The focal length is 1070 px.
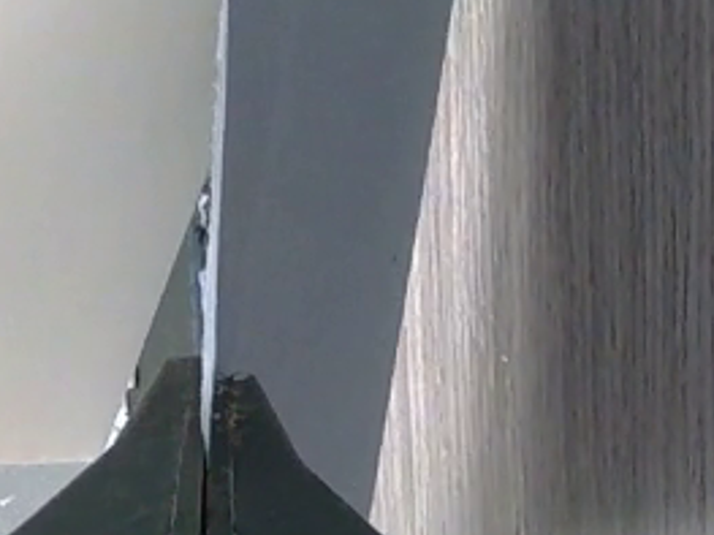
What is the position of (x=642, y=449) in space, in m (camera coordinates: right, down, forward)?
(0.064, 0.042, 0.252)

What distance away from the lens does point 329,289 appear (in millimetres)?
175

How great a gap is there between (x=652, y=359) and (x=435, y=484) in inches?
2.99

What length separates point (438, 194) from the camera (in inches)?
11.12

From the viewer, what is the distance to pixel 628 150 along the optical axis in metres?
0.24

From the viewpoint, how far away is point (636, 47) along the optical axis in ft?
0.79

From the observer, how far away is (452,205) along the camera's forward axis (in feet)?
0.92

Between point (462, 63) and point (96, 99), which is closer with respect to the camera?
point (96, 99)

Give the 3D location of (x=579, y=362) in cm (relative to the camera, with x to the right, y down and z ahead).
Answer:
(5.2, 2.3, 26.0)

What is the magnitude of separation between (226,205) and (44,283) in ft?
0.10

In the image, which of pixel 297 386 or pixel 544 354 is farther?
pixel 544 354

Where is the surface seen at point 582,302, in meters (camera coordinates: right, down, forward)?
(0.052, 0.008, 0.257)

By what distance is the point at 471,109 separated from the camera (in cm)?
27.2

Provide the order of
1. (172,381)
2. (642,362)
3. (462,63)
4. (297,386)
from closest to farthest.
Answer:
(172,381)
(297,386)
(642,362)
(462,63)

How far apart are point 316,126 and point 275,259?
23mm

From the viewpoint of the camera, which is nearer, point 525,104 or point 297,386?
point 297,386

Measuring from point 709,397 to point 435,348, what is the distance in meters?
0.07

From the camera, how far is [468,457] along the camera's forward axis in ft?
0.94

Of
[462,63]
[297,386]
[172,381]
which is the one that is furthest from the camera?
[462,63]

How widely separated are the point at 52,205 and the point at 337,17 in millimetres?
54

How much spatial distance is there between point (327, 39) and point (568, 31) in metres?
0.10

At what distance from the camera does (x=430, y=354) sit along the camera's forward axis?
11.45 inches

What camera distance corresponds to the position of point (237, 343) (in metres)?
0.14
